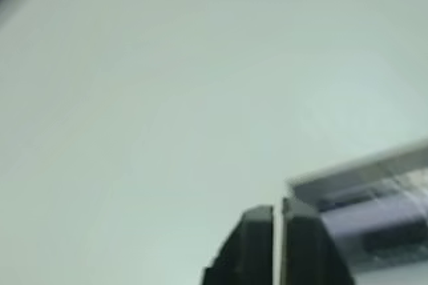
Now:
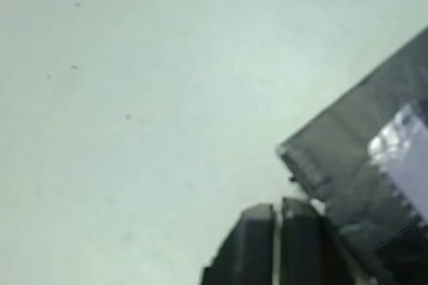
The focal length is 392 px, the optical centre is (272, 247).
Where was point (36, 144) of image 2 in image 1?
[262, 75]
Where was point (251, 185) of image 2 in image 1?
[374, 90]
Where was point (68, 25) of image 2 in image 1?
[287, 21]
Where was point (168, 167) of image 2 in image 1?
[331, 83]
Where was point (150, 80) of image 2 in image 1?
[328, 45]
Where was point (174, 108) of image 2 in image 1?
[338, 57]
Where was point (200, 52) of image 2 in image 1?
[355, 32]
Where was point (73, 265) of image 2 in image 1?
[273, 130]
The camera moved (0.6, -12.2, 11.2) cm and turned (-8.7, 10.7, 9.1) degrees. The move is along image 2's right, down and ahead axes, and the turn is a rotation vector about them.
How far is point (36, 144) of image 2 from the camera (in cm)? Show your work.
Same point in image 1: (262, 75)
Lens distortion: small
With the camera's turn undone = (262, 75) rotated by (8.7, -10.7, -9.1) degrees = (148, 2)
Disparity in y = 2 - 144 = -142 px
Pixels from centre = 2 - 247 = -245 px
Depth = (focal length · move down - pixels from centre · move ahead) / disparity = (392 · (-12.2) - (-245) · 11.2) / (-142) = (-4782.4 - (-2744)) / (-142) = -2038.4 / (-142) = 14.4 cm
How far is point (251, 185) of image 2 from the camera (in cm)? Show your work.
Same point in image 1: (374, 90)
Lens distortion: small
With the camera's turn undone = (374, 90) rotated by (8.7, -10.7, -9.1) degrees = (272, 12)
Disparity in y = 12 - 185 = -173 px
Pixels from centre = 12 - 247 = -235 px
Depth = (focal length · move down - pixels from centre · move ahead) / disparity = (392 · (-12.2) - (-235) · 11.2) / (-173) = (-4782.4 - (-2632)) / (-173) = -2150.4 / (-173) = 12.4 cm
